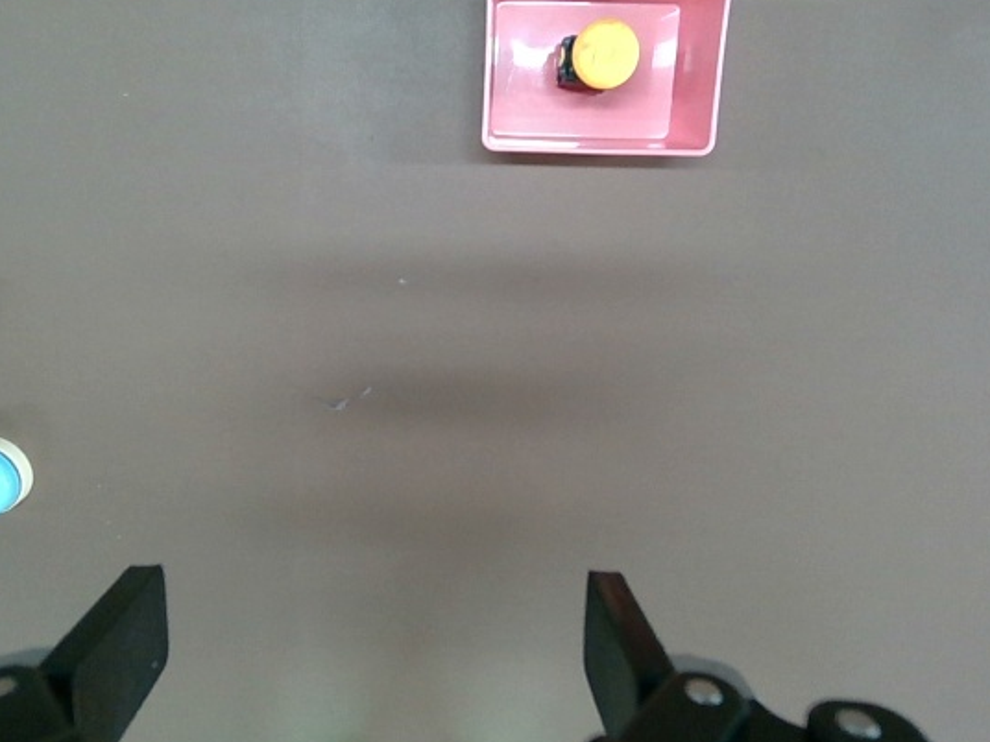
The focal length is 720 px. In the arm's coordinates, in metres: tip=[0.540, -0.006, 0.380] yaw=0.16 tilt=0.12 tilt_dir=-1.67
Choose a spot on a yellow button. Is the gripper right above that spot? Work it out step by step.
Yellow button: at (606, 45)
Where the gripper would land: (425, 293)
Error right in the image: about 0.108 m
Error up in the image: about 0.161 m
Image right, in the arm's axes = (cos(yaw), sin(yaw)) = (cos(0.16), sin(0.16)) = (0.987, 0.159)
Image up, in the arm's axes = (-sin(yaw), cos(yaw)) = (-0.159, 0.987)
Move = error right * image right + error up * image up = 0.108 * (0.987, 0.159) + 0.161 * (-0.159, 0.987) = (0.081, 0.176) m
Goal = tip + move = (0.540, -0.006) + (0.081, 0.176) = (0.621, 0.170) m
Length of the move = sqrt(0.081^2 + 0.176^2) = 0.194 m
Lined up (within 0.02 m)? 0.194 >= 0.02, so no
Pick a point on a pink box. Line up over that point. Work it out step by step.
Pink box: at (660, 113)
Where the gripper would land: (425, 293)
Error right in the image: about 0.167 m
Error up in the image: about 0.129 m
Image right, in the arm's axes = (cos(yaw), sin(yaw)) = (cos(0.16), sin(0.16)) = (0.987, 0.159)
Image up, in the arm's axes = (-sin(yaw), cos(yaw)) = (-0.159, 0.987)
Move = error right * image right + error up * image up = 0.167 * (0.987, 0.159) + 0.129 * (-0.159, 0.987) = (0.144, 0.154) m
Goal = tip + move = (0.540, -0.006) + (0.144, 0.154) = (0.684, 0.148) m
Length of the move = sqrt(0.144^2 + 0.154^2) = 0.211 m
Lined up already (within 0.02 m)? 0.211 >= 0.02, so no
